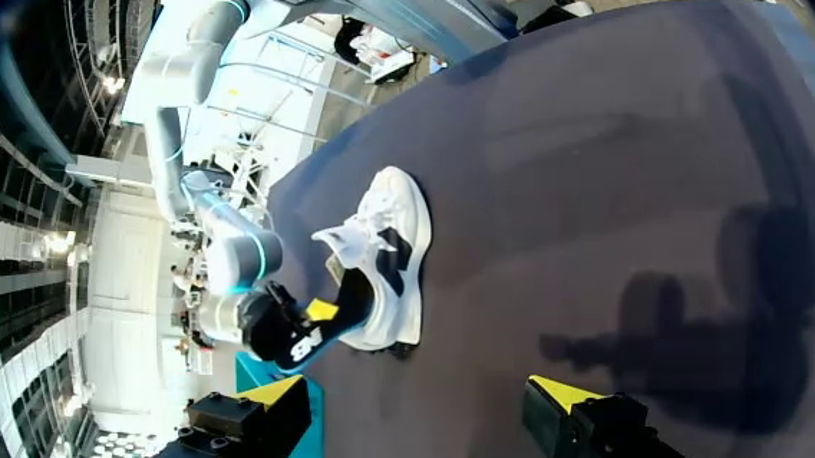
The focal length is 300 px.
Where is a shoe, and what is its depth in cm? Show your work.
Location: (383, 241)
Opposite edges: (362, 198), (403, 341)
Apparent size = √((403 − 362)² + (341 − 198)²) = 149 px
Real size ≈ 22.1 cm
Depth = focal length × real size ÷ apparent size = 300 × 22.1 ÷ 149 = 44.5 cm
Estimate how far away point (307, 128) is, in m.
2.83
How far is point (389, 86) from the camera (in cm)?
204.3
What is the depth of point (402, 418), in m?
0.45
